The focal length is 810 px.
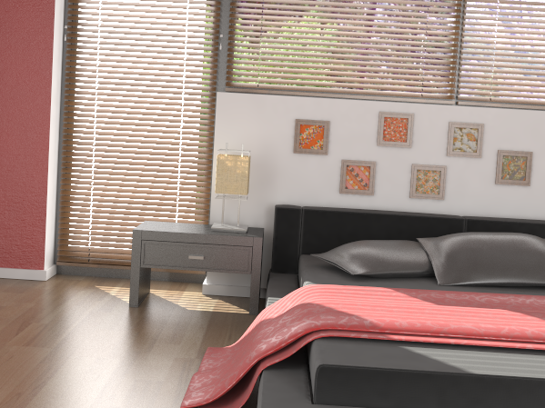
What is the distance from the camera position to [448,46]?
16.1 feet

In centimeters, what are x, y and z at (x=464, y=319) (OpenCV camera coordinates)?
(71, 42, 299)

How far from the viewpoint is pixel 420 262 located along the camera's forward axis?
4.05 metres

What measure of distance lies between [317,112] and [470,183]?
989 millimetres

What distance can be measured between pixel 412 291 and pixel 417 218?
109 centimetres

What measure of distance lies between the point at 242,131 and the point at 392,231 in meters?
1.04

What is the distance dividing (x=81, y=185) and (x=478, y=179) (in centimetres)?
242

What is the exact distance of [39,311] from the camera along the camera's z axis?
416 centimetres

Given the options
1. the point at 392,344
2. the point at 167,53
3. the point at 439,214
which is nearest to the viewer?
the point at 392,344

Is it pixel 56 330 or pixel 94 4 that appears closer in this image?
pixel 56 330

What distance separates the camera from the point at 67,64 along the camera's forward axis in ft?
16.2

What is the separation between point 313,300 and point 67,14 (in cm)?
275

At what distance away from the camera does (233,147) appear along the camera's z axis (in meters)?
4.72

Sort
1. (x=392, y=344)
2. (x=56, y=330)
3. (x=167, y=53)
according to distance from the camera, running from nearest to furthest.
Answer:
1. (x=392, y=344)
2. (x=56, y=330)
3. (x=167, y=53)

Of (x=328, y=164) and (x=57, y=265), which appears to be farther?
(x=57, y=265)

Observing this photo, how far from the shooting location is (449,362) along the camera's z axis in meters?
2.61

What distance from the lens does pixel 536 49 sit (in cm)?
493

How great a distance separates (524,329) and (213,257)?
190 cm

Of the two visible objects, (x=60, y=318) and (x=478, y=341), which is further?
(x=60, y=318)

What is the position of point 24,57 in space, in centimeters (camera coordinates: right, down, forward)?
(-149, -88, 478)

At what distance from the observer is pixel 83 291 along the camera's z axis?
15.4 feet

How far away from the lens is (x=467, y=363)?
8.54 ft

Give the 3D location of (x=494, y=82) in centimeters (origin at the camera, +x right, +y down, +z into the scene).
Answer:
(136, -75, 495)
